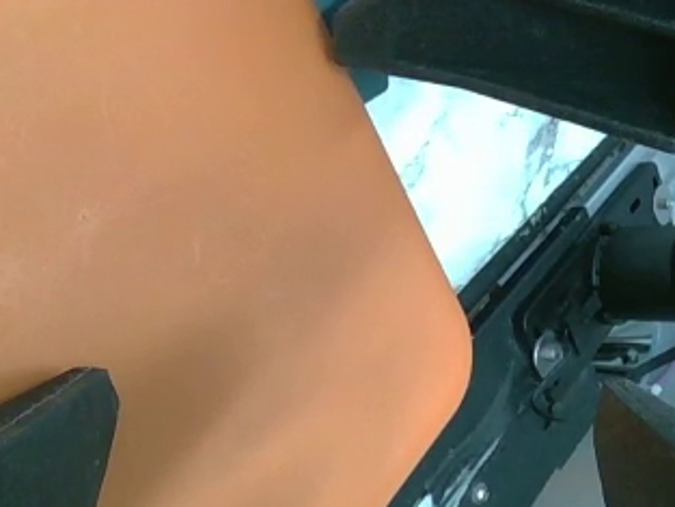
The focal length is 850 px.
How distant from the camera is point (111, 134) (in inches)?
6.06

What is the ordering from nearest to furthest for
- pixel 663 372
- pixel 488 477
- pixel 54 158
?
pixel 54 158 < pixel 488 477 < pixel 663 372

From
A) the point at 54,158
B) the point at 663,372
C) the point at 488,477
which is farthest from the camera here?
the point at 663,372

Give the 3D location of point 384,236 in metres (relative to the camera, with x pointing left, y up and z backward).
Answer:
(-0.012, 0.004, -0.203)

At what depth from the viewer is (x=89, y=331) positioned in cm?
15.1

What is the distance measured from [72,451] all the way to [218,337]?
0.142 ft

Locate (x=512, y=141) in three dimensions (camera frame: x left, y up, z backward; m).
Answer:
(-0.105, 0.067, -0.504)

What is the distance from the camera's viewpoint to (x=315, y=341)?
189 mm

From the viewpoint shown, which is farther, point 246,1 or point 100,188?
point 246,1

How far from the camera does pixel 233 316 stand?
17.3 centimetres

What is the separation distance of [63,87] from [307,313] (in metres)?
0.070

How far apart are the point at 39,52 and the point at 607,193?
49.1 cm

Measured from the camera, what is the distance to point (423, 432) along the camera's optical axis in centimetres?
21.4

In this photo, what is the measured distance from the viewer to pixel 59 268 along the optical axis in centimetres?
14.7

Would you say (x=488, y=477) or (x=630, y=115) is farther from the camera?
(x=488, y=477)

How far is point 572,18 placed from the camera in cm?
16.6

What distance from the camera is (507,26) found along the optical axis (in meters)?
0.170

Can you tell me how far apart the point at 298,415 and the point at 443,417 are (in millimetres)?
51

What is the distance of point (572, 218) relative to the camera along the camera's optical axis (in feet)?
1.785

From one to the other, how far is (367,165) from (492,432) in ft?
1.068

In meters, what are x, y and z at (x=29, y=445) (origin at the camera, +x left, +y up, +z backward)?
(0.043, -0.027, -0.119)

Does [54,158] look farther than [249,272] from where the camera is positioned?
No

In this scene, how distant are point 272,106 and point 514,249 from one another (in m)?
0.348
